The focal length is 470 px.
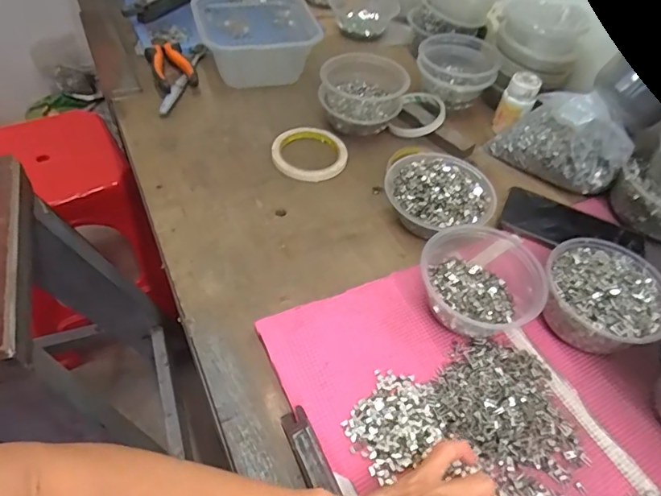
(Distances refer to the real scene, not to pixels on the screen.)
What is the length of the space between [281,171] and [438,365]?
0.315 m

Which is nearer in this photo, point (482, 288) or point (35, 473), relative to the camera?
point (35, 473)

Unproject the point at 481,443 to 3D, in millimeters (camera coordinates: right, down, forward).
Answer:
(124, 160, 389)

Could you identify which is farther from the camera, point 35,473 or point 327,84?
point 327,84

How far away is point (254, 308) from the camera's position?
0.472 m

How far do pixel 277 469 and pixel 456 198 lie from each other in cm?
31.9

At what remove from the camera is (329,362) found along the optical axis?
428mm

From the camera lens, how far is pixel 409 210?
513 millimetres

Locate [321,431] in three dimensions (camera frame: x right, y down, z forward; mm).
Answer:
(-7, 150, 388)

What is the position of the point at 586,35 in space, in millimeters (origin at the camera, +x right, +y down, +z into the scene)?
(345, -286, 638)

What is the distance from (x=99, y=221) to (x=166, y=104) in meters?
0.401

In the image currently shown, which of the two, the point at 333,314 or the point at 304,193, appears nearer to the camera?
the point at 333,314

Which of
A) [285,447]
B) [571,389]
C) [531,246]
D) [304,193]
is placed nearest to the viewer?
[285,447]

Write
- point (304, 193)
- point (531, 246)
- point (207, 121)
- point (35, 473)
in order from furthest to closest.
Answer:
1. point (207, 121)
2. point (304, 193)
3. point (531, 246)
4. point (35, 473)

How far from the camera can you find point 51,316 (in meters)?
1.007

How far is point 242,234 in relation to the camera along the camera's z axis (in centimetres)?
53.3

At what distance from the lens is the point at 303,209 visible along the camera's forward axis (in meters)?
0.570

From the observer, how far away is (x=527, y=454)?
388mm

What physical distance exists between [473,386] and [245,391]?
0.202 metres

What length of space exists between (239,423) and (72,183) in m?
0.714

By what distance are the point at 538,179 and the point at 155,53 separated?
57.1 centimetres

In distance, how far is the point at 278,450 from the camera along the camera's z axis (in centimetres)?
38.7

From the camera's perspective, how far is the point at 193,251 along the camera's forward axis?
0.511 meters
